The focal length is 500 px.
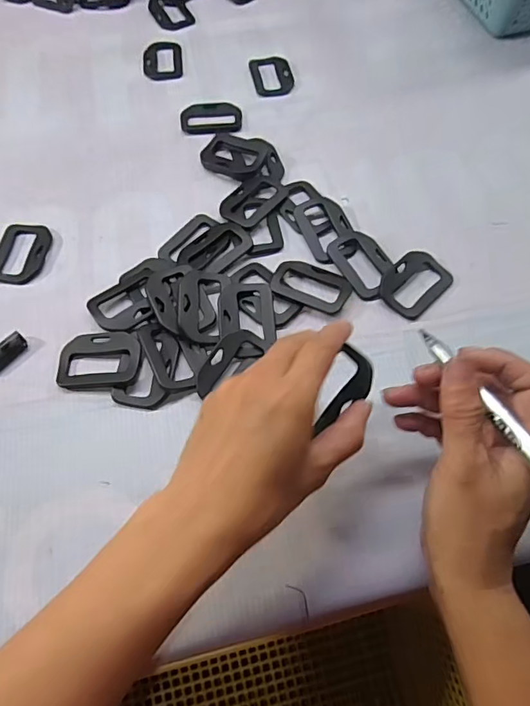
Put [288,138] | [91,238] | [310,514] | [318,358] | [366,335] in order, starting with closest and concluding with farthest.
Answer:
[318,358], [310,514], [366,335], [91,238], [288,138]

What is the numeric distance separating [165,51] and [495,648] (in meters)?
0.604

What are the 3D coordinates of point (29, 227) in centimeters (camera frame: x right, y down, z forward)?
(-20.3, -10.8, 42.7)

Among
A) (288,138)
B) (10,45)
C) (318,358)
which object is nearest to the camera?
(318,358)

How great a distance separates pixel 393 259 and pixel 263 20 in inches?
14.61

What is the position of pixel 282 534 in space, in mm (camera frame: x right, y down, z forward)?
(10, 111, 304)

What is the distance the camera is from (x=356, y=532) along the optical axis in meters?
0.305

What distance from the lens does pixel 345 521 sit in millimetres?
308

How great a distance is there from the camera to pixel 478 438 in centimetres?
24.4

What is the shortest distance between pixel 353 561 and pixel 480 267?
25.6 cm

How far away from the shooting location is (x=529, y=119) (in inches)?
19.35

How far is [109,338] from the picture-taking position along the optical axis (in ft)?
1.206

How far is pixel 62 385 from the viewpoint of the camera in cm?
35.5

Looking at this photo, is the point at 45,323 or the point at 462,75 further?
the point at 462,75

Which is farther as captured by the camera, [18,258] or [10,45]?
[10,45]

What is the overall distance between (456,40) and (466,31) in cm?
2.4

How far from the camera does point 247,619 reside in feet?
0.935

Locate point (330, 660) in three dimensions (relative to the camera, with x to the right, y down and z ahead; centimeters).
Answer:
(5.2, 24.3, 39.2)

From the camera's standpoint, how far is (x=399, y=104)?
0.498m

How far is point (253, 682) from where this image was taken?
0.384 metres

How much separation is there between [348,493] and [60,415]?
0.666ft

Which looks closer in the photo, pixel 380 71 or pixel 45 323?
pixel 45 323

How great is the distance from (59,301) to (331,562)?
27.9cm
